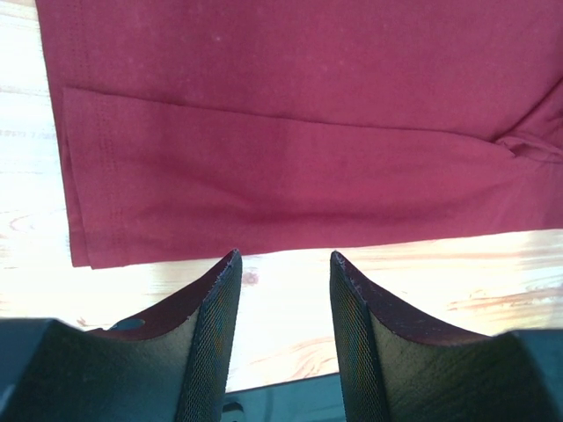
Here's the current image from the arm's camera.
the plain dark red cloth t-shirt near (290, 132) distance along gripper axis (millimetres) = 145
hand lateral shift for the plain dark red cloth t-shirt near (290, 132) (millimetres; count right as positive) = +3
